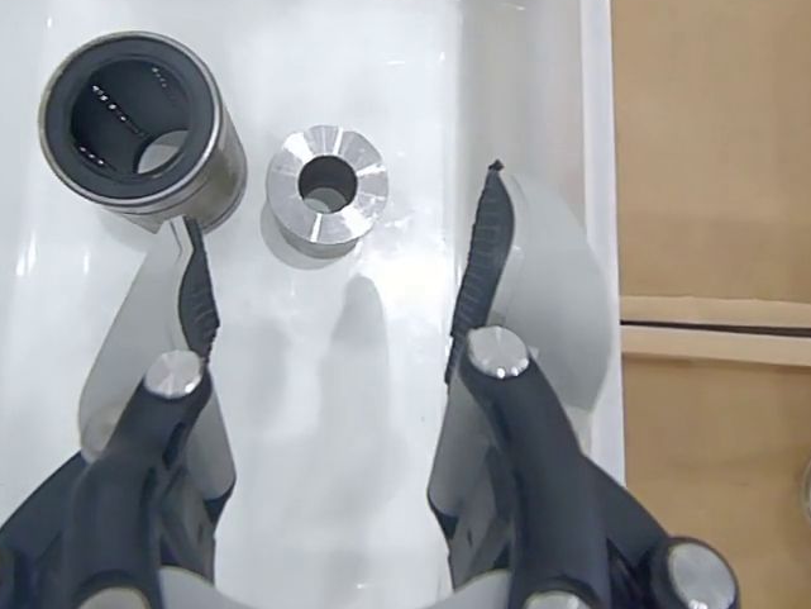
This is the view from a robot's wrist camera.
Input: How wide is the silver metal cylinder at (x=325, y=176) where the fingers would close on it? Give it in inches.
Output: Roughly 1.6 inches.
Input: How much distance separates the camera from the dark cylindrical bearing at (x=139, y=131)? Give it in inches.
Output: Roughly 8.8 inches.
Input: Measure the silver metal cylinder at (x=325, y=176) to the dark cylindrical bearing at (x=139, y=131), straight line. Give it in inches.
Output: Roughly 3.0 inches.
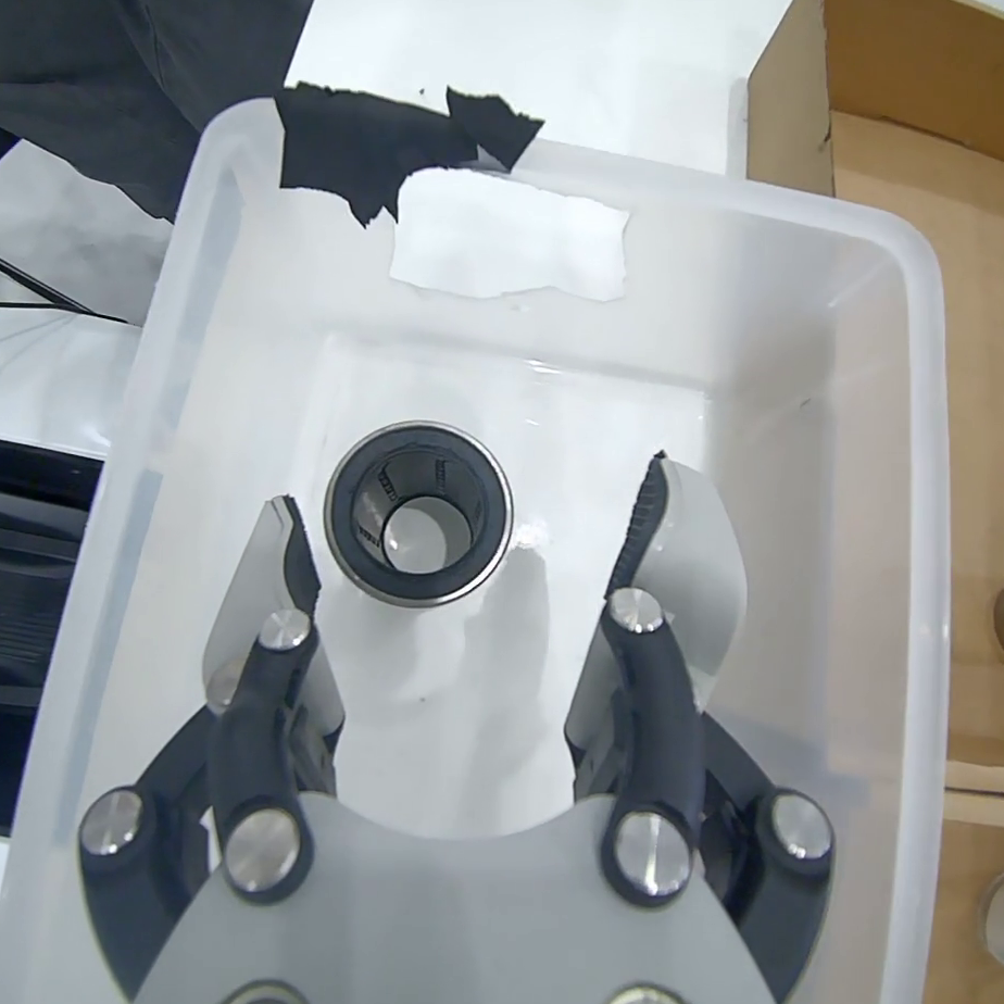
Input: How wide is the dark cylindrical bearing at (x=404, y=537) where the fingers would close on it? Give it in inches.
Output: Roughly 2.0 inches.
Input: How much distance separates the camera from the dark cylindrical bearing at (x=404, y=537)? Give it in inches.
Output: Roughly 8.2 inches.
